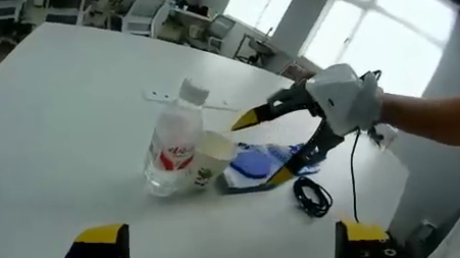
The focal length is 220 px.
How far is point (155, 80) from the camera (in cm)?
59.5
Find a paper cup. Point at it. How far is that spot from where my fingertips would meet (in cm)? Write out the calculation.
Where the fingertips would meet: pixel (227, 213), depth ~ 12.4 cm
Paper cup: pixel (216, 151), depth ~ 31.4 cm
Ahead = object depth - fingertip depth = 31.4 - 12.4 = 19.0 cm
Right of the fingertips ~ -2.0 cm
Down from the fingertips ~ -2.1 cm
Total distance = sqrt(ahead**2 + right**2 + down**2) = sqrt(19.0**2 + (-2.0)**2 + (-2.1)**2) = 19.2 cm
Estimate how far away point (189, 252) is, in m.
0.24
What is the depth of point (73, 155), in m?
0.27
